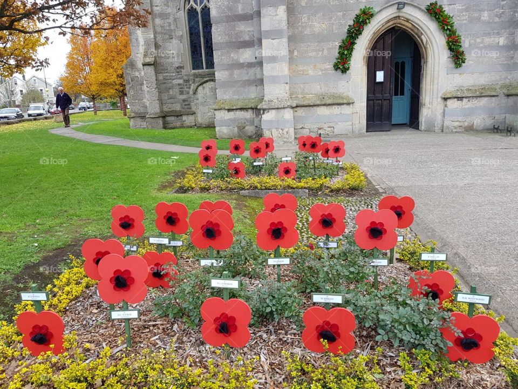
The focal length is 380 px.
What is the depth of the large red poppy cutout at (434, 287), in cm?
290.3
